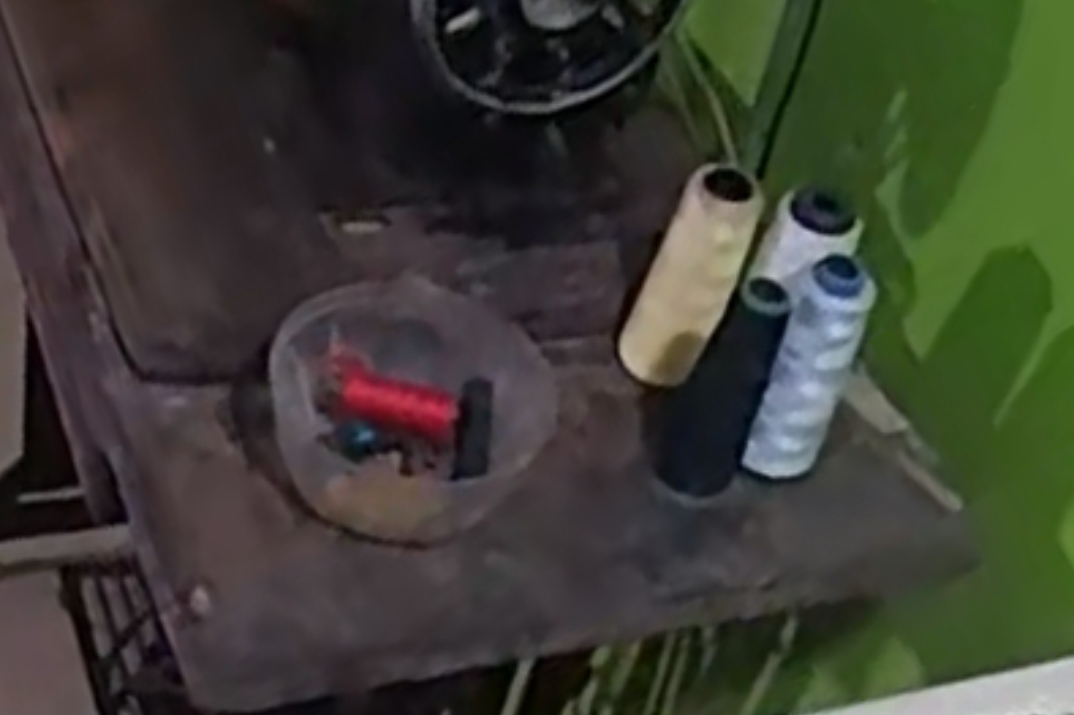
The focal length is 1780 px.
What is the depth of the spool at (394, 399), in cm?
79.2
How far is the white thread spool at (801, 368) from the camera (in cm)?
81.6
